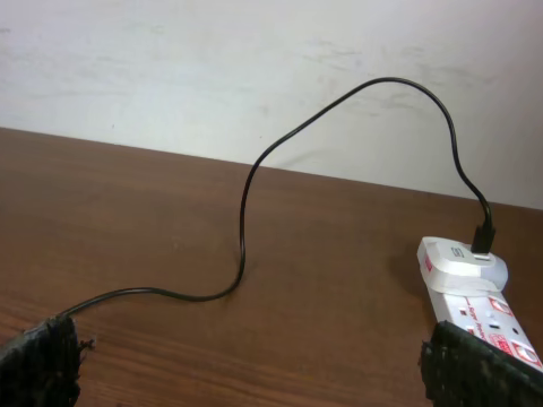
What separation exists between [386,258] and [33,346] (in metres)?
0.410

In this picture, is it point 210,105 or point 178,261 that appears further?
point 210,105

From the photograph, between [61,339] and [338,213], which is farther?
[338,213]

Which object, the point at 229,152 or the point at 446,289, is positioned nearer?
the point at 446,289

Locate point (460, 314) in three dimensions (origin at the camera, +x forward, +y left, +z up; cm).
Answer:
(32.7, -16.6, -9.8)

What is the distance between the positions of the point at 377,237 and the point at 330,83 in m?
0.244

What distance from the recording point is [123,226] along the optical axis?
0.432 m

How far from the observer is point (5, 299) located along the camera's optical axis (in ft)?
1.028

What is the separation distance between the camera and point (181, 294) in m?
0.344

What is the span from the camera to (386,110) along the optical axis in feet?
1.851

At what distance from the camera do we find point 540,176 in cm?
58.6

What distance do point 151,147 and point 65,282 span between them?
0.352 metres

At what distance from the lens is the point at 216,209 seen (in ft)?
1.616

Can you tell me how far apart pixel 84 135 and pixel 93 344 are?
0.477m

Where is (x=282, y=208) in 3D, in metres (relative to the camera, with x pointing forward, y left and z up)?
(0.516, -0.015, -0.007)

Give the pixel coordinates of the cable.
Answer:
(242, 226)

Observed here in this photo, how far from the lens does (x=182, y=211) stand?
476mm

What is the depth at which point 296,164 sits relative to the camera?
626 millimetres
